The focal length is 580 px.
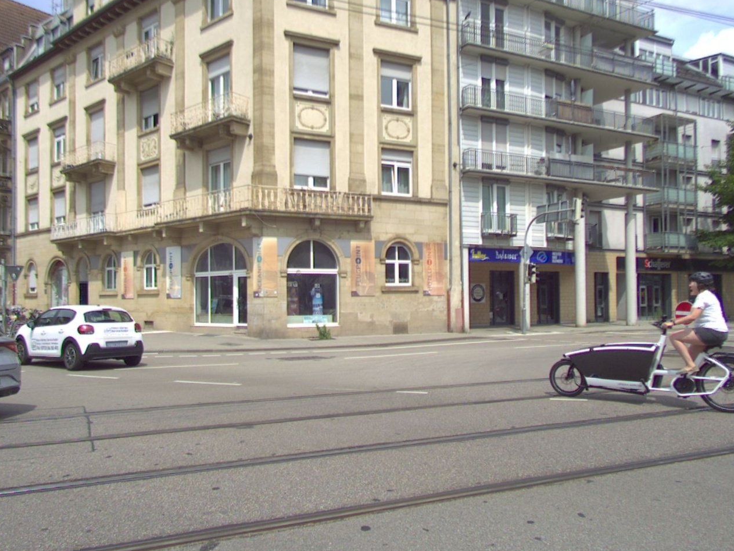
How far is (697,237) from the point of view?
38.2 metres

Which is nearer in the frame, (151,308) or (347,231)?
(347,231)

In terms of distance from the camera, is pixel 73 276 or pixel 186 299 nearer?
pixel 186 299

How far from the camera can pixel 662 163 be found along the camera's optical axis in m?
38.0

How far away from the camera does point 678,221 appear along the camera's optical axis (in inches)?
1559

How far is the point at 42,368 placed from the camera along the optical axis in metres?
6.90

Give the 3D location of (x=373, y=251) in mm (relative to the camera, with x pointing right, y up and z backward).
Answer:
(259, 974, -23835)

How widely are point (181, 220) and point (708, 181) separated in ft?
119

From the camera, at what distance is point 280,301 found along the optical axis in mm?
21853

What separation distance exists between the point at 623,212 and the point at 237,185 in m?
25.9

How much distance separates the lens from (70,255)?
101 feet

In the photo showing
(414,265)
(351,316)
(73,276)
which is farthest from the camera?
(73,276)

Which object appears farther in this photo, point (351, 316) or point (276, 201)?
point (351, 316)

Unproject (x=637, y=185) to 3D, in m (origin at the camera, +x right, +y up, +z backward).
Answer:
(13.95, 4.51, -31.12)

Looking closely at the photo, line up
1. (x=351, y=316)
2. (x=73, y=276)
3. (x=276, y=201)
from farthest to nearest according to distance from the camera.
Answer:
(x=73, y=276) > (x=351, y=316) > (x=276, y=201)

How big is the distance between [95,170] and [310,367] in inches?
821

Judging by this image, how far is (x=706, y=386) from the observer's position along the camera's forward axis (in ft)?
25.2

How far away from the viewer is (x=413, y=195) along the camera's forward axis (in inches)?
983

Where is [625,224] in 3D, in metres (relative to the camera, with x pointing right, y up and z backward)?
(16.11, 3.11, -37.54)

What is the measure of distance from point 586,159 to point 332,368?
21.9 m

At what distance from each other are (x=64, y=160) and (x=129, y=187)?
5.58 m

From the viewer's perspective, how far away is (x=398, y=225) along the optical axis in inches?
962

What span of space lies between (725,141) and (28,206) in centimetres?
4286
